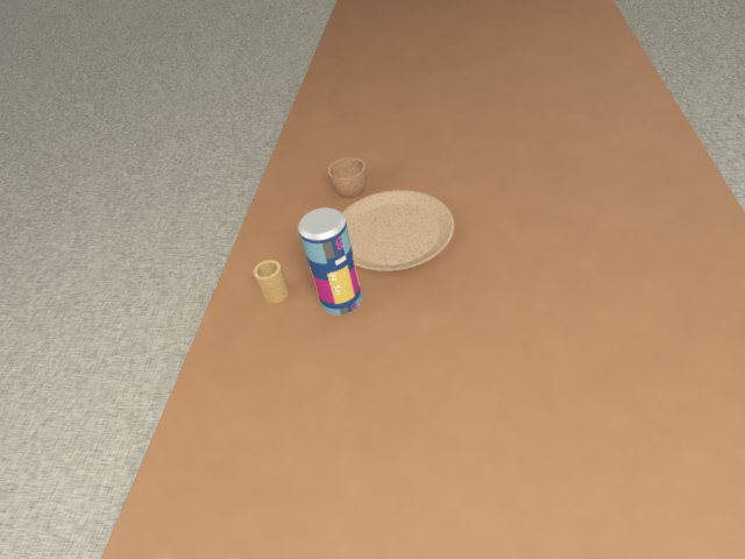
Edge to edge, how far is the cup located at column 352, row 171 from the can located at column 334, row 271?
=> 7 in.
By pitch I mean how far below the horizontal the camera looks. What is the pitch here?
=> 45 degrees.
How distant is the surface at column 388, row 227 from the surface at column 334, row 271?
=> 7 in.
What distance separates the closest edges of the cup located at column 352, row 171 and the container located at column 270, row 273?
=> 7 in.
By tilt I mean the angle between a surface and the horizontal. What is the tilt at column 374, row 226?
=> 0 degrees.
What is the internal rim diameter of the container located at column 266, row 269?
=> 1 in.
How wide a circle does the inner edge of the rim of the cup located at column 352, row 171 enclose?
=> 2 in.
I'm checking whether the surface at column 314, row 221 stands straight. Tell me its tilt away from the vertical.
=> 90 degrees.
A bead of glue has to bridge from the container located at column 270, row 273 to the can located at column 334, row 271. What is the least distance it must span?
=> 2 in.
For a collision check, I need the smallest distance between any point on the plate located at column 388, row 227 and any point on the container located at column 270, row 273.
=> 3 in.
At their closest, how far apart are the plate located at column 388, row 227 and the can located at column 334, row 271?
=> 1 in.
